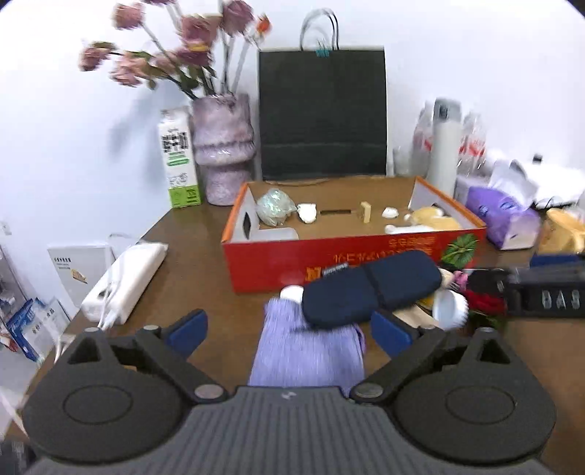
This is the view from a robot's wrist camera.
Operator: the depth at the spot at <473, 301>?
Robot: Roughly 0.24 m.
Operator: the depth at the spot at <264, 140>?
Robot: Roughly 0.51 m.
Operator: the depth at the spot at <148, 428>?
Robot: Roughly 0.04 m.
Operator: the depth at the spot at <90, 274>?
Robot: Roughly 0.85 m.
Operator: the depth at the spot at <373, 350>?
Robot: Roughly 0.23 m.
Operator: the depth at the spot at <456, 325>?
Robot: Roughly 0.23 m.
